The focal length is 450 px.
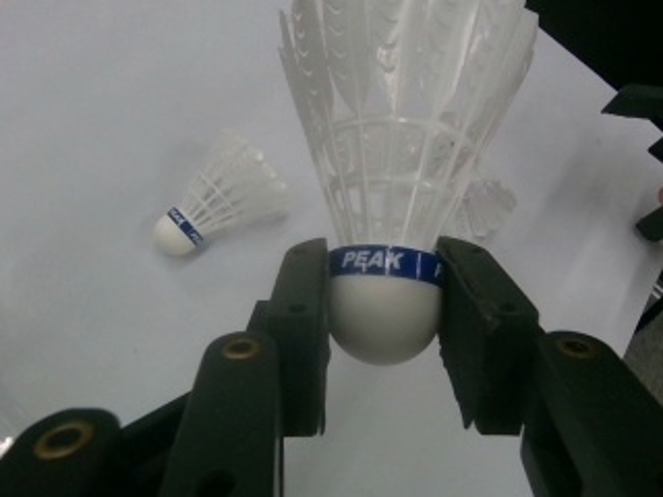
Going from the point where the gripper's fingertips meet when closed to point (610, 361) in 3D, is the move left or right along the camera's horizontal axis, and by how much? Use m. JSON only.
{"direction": "right", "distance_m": 0.030}

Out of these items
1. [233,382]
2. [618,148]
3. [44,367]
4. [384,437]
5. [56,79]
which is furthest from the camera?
[618,148]

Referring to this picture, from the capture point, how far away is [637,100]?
0.307 metres

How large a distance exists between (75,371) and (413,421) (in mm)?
194

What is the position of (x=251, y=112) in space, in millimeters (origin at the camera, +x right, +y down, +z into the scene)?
(-58, -99, 330)

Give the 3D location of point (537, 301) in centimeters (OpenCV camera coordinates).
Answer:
(15.5, 4.0, 33.5)

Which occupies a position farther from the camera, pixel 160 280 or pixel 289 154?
pixel 289 154

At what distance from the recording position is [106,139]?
0.292 meters

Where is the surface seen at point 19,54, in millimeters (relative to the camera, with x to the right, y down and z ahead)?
(-205, -127, 297)

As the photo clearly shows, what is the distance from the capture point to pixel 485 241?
344 millimetres

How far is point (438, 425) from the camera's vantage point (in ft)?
0.917

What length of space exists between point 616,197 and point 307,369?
1.384 ft

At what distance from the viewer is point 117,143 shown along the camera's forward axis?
0.960 ft

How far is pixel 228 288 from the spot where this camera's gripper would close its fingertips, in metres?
0.181

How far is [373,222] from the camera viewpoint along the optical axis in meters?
0.082

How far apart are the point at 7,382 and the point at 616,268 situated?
0.429m

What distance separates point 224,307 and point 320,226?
0.278 feet

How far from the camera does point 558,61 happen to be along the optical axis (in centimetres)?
44.8

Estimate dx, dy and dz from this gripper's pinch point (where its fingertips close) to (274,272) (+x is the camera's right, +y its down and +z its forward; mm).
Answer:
(-48, 8, 176)

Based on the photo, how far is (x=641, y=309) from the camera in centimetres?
36.1

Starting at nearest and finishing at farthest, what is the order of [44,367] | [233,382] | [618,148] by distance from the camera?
[233,382] → [44,367] → [618,148]

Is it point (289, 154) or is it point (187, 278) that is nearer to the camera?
point (187, 278)

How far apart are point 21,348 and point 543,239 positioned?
36.0 centimetres

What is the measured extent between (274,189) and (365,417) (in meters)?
0.146

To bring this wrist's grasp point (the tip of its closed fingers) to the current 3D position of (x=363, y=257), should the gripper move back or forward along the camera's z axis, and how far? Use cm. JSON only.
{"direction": "back", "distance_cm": 3.1}

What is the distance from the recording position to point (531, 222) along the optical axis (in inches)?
14.25
